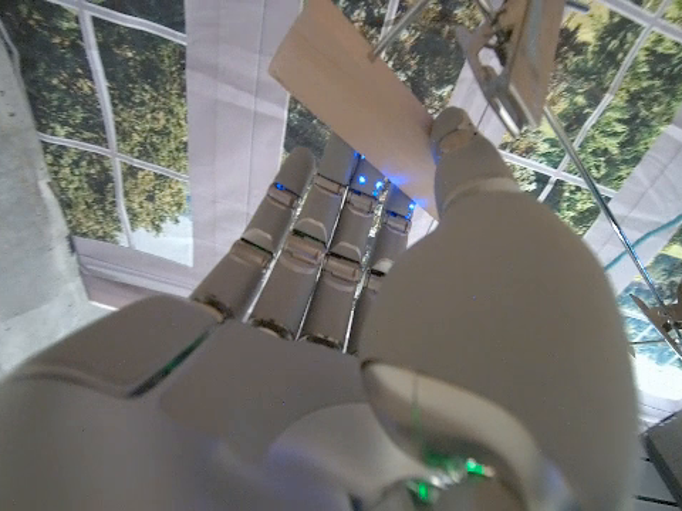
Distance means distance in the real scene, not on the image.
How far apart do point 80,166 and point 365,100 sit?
0.68 meters

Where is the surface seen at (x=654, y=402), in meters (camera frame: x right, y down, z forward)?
(0.837, 0.363, 0.782)

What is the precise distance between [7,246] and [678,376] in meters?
1.50

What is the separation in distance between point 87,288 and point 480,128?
908 millimetres

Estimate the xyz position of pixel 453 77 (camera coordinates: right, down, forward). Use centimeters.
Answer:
(16.2, -23.5, 45.0)

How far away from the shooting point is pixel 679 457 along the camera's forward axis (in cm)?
145.0

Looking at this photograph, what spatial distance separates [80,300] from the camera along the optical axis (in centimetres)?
84.1

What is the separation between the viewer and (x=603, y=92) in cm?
44.2

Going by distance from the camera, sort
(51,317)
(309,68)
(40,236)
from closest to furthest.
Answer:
(309,68) < (40,236) < (51,317)

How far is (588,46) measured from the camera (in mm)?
416

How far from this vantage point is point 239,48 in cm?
46.8

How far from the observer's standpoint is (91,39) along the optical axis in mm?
473

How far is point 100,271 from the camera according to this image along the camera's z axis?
29.33 inches

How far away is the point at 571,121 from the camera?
0.47m

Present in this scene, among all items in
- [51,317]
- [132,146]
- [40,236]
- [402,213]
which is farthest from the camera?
[51,317]

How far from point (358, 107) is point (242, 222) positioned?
0.55 metres

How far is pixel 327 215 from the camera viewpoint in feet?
0.41

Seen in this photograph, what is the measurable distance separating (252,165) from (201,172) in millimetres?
95

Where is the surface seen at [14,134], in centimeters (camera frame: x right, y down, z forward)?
(-55.3, -19.0, 58.1)

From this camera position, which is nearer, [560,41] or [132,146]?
[560,41]

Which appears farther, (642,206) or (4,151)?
(4,151)

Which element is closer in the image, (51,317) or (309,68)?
(309,68)

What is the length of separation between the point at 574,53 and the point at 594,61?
33 mm
